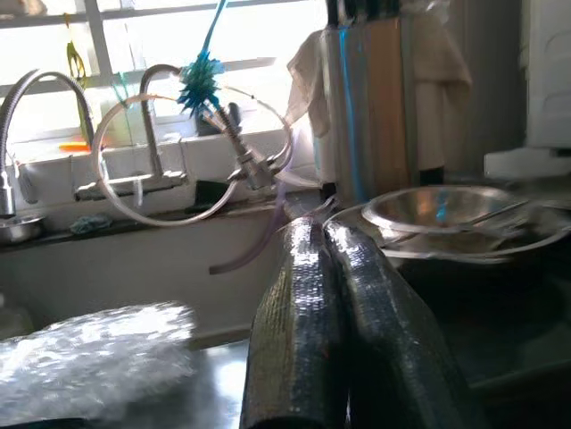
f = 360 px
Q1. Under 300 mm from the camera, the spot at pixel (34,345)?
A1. yes

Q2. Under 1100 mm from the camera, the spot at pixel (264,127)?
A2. yes

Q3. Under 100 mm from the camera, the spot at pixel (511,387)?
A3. no

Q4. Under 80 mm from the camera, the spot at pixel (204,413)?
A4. no

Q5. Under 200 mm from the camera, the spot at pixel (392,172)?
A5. no

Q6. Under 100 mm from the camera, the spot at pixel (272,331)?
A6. yes

